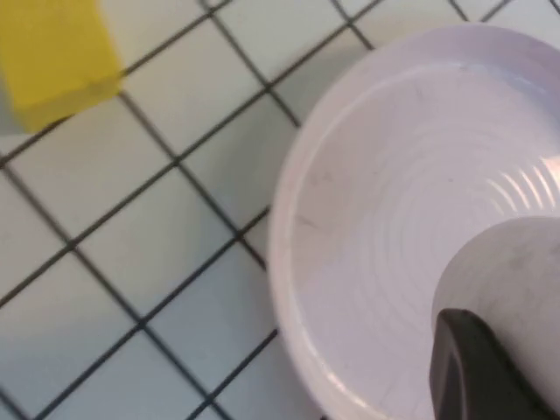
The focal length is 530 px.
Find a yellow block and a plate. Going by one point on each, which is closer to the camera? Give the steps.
Yellow block: pixel (58, 57), depth ≈ 21.2 cm
Plate: pixel (367, 210), depth ≈ 26.0 cm
Compare the depths: 21.2 < 26.0
Closer: yellow block
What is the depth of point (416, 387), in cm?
25.7
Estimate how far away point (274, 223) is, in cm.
23.9
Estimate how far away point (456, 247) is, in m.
0.271
